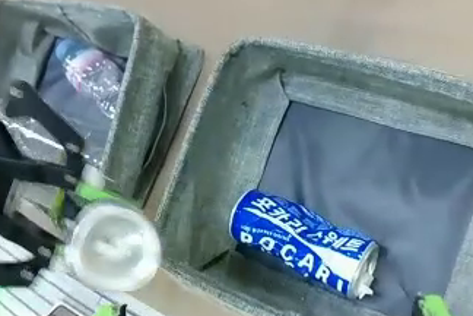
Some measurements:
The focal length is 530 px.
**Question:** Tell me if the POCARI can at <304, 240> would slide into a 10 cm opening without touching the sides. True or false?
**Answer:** true

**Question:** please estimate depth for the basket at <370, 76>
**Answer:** roughly 43.4 cm

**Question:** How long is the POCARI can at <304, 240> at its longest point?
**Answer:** roughly 13.6 cm

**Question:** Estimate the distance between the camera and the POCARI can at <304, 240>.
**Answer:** roughly 43.9 cm

